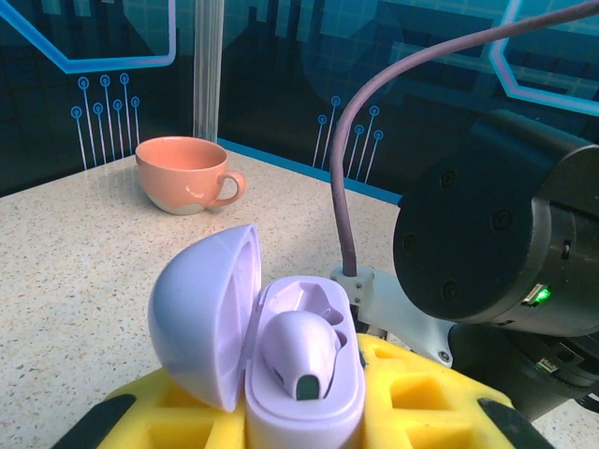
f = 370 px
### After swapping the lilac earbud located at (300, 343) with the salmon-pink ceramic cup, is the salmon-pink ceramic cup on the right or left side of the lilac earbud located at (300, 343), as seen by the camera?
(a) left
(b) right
b

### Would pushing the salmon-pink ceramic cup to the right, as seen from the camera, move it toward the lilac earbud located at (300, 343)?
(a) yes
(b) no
a

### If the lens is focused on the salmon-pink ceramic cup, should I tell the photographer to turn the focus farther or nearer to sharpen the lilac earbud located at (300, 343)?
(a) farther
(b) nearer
b

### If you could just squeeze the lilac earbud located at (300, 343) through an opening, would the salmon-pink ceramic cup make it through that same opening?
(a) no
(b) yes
a

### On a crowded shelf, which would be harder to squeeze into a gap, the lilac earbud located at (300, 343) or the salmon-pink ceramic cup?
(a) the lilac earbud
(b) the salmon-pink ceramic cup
b

